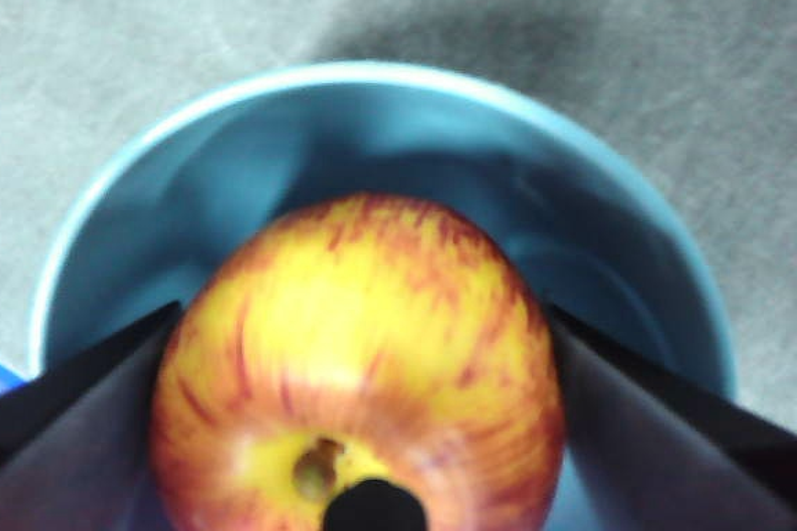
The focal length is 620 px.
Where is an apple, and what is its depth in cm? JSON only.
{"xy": [369, 340], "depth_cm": 9.0}
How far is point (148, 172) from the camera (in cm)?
11.3
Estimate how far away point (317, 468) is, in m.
0.09
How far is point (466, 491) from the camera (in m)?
0.09
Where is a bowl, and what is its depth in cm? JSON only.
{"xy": [276, 143], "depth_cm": 13.8}
